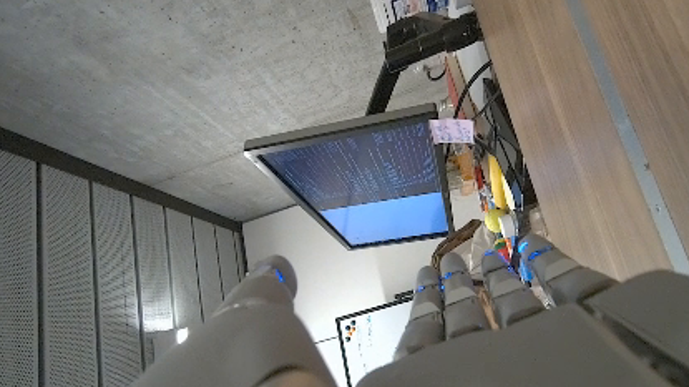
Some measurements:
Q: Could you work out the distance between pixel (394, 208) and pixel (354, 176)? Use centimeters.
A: 17.0cm
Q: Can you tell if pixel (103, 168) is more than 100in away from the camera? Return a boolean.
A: false
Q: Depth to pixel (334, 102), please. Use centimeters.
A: 171.5cm
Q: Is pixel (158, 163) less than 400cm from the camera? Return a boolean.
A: true
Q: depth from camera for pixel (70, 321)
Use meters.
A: 1.541m
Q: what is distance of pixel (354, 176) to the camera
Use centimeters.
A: 81.1cm
